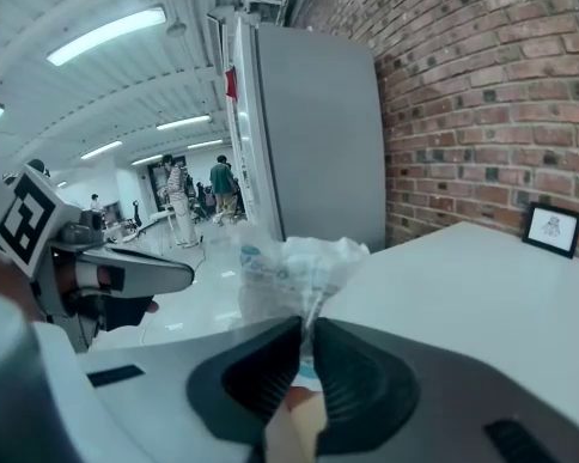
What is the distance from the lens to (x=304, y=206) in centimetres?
63.7

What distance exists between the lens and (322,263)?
0.109 metres

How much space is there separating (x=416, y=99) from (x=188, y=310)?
2.075 m

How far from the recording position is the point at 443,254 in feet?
1.067

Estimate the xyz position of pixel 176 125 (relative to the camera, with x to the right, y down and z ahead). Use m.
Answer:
(-2.410, -2.181, 3.165)

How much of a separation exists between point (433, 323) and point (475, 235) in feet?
1.276

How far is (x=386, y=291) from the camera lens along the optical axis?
0.277 m

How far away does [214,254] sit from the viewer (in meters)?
2.538

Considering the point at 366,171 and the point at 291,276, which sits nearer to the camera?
the point at 291,276

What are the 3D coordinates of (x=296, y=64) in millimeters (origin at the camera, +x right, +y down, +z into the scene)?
(5, -574, 481)

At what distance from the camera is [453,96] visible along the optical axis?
34.9cm

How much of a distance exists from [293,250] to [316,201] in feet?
1.801

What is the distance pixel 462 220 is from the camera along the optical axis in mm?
454

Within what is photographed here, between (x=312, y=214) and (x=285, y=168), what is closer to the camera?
(x=285, y=168)

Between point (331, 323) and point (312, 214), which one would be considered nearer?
point (331, 323)

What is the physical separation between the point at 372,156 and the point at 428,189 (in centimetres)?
26.8

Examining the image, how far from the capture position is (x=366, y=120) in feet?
1.998

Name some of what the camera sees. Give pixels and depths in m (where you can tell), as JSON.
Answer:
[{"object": "tall grey cabinet", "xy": [315, 138], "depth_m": 0.577}, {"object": "brick wall", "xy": [524, 66]}]
